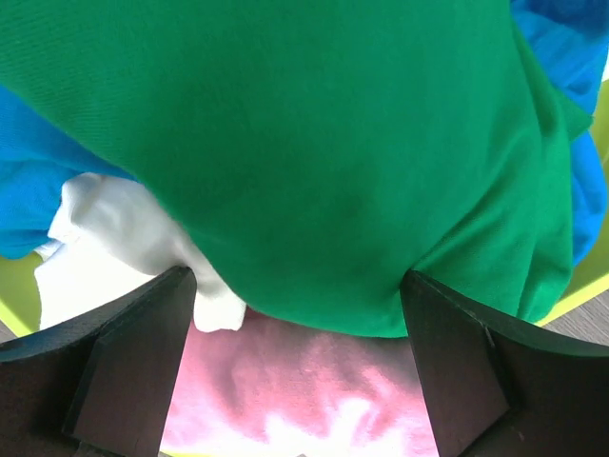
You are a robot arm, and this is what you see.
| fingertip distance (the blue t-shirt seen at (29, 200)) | 4.0 in |
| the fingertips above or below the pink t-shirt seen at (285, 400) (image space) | above |
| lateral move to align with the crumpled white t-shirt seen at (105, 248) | 2.6 in to the left |
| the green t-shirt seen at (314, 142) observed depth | 4.0 in |
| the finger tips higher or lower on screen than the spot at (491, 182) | lower |
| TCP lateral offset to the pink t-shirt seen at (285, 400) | 0.2 in to the left |
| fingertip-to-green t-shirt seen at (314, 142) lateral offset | 0.2 in to the right |
